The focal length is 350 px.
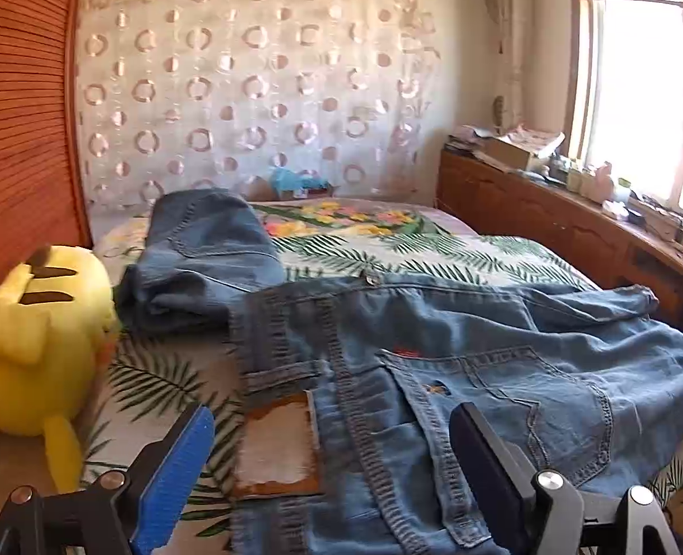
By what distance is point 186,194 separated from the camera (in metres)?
0.44

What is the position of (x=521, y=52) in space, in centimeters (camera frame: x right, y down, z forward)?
(114.3, -147.6, 172.8)

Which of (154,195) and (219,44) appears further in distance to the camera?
(154,195)

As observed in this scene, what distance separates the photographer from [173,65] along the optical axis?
1.56 meters

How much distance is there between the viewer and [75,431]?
37.9 centimetres

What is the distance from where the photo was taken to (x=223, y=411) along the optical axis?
230mm

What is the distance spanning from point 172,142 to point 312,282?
1915 millimetres

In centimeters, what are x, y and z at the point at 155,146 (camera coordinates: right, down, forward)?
(-103.5, -77.3, 172.8)

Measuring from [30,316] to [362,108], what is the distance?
2024 mm

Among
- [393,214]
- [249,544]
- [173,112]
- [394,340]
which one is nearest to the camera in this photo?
[249,544]

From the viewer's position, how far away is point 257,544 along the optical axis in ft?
0.43

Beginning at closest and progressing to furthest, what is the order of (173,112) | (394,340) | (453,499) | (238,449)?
(453,499) < (238,449) < (394,340) < (173,112)

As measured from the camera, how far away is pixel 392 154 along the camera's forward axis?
2149 mm

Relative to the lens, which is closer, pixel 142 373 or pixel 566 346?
pixel 142 373

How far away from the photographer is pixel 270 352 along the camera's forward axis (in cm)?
23.8

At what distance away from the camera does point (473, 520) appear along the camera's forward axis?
0.14 m

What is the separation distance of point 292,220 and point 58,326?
0.96 meters

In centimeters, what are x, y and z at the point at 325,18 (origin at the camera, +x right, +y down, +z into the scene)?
(-7.8, -152.2, 166.8)

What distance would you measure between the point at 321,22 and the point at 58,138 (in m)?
1.56

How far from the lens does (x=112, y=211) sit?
1.79 meters

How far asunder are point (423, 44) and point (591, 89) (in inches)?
42.27

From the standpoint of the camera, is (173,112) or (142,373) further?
(173,112)

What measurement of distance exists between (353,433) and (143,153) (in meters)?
2.07
